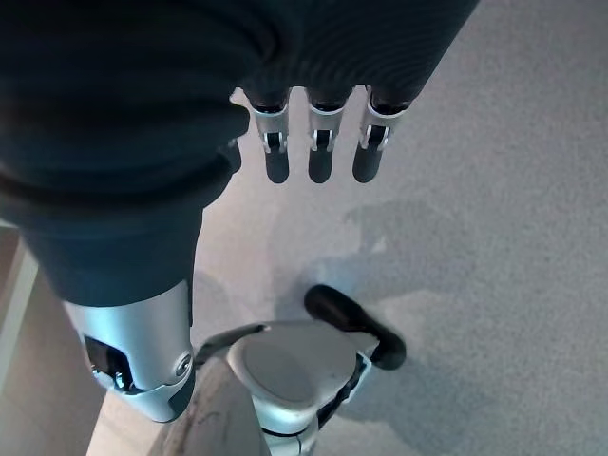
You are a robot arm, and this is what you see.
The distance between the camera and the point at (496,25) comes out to 50 centimetres.
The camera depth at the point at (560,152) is 46 centimetres.
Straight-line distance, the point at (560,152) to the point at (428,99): 22 centimetres.
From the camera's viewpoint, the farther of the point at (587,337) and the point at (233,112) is the point at (587,337).
